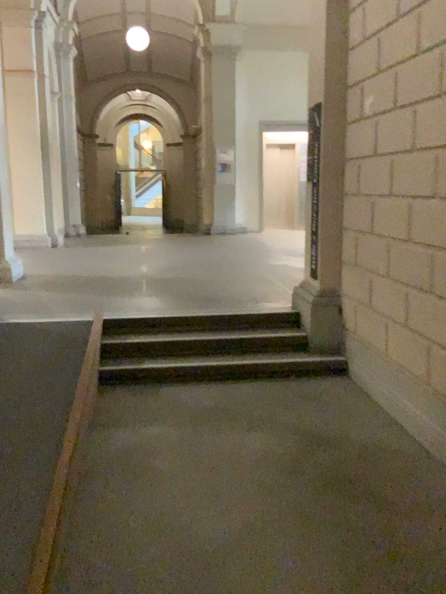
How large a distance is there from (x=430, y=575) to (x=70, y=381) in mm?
2531

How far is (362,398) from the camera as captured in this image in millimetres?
4756

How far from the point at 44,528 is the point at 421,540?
1657 mm

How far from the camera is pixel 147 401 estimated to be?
15.2 feet

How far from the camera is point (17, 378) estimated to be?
4.23m

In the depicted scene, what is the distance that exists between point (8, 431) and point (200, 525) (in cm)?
125

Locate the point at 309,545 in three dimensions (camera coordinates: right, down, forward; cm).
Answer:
(38, 109, 278)

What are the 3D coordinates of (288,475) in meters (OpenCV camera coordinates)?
(0.36, 0.97, 3.44)

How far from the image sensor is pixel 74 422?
3654 millimetres

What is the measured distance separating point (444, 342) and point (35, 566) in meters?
2.41

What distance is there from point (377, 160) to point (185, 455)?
2.40m

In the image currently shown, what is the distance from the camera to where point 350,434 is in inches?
158

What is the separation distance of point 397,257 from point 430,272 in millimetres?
475

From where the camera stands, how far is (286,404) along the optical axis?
4592 mm

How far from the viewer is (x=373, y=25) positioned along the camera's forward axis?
4.40m

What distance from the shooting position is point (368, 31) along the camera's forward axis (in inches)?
178

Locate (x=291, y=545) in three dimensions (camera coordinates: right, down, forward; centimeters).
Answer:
(30, 109, 278)

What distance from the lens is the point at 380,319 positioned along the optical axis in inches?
177
